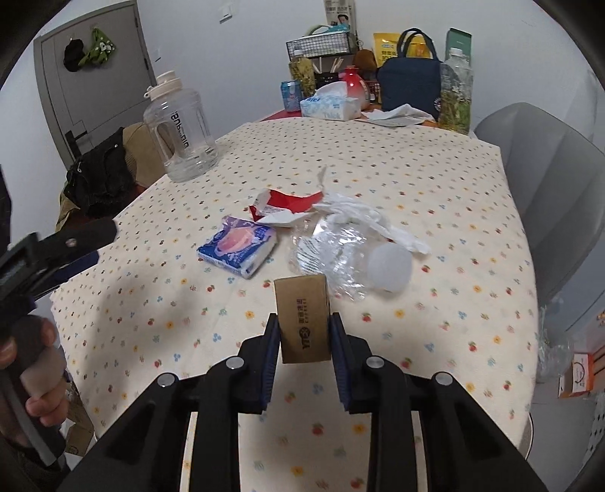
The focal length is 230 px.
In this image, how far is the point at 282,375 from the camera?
5.75 inches

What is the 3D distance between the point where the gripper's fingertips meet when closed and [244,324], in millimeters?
69

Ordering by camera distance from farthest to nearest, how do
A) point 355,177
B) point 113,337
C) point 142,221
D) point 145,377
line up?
point 142,221
point 355,177
point 113,337
point 145,377

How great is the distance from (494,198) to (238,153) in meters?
0.476

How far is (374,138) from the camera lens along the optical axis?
0.399 meters

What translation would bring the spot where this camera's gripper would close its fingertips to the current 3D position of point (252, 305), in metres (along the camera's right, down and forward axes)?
(-0.043, 0.002, 0.059)

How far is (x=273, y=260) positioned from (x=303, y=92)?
0.688 metres

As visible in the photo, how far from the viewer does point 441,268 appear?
0.182m

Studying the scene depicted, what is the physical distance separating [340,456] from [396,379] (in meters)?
0.088

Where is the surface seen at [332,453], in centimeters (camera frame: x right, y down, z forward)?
(1.8, 11.9, 10.4)

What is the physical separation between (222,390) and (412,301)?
154 mm

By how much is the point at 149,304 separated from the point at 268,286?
0.442ft

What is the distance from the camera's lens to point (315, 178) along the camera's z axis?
0.312m

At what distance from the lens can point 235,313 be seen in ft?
0.608

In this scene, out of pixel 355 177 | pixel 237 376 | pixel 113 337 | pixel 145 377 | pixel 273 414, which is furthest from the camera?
pixel 355 177

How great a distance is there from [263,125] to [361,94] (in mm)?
298

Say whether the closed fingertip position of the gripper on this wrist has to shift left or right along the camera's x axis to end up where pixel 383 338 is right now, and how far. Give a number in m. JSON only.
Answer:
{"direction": "right", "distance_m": 0.057}

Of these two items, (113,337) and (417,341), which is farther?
(113,337)

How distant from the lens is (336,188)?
0.285 meters

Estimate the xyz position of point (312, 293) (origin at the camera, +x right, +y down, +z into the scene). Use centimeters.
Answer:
(0.5, 1.8, 12.2)

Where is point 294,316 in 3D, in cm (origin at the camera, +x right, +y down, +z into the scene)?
(-0.4, 3.1, 12.2)

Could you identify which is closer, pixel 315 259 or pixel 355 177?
pixel 315 259

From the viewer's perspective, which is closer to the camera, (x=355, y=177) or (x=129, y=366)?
(x=129, y=366)

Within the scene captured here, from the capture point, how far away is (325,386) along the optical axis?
0.447ft

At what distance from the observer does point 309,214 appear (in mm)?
206

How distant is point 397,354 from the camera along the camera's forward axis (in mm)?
142

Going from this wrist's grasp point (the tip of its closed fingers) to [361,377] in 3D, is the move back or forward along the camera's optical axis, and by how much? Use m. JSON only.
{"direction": "back", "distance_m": 0.056}
